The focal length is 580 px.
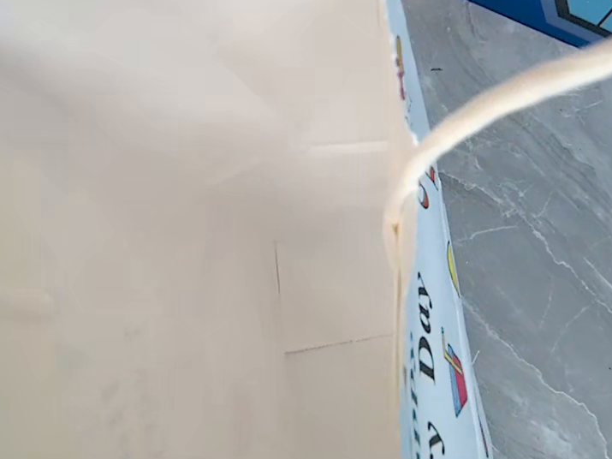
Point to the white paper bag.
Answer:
(100, 290)

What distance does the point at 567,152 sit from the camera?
0.46m

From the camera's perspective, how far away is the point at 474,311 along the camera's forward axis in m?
0.40

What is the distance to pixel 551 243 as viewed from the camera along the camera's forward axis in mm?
432

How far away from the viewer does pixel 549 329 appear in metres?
0.41

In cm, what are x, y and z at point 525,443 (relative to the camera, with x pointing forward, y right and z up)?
(37.9, 15.1, -13.7)

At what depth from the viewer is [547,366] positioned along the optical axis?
399mm

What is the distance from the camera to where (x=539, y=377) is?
395 millimetres

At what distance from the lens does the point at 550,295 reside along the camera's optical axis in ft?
1.37

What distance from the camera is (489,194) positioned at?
437 mm

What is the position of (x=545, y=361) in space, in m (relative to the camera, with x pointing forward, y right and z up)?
(0.400, 0.175, -0.090)
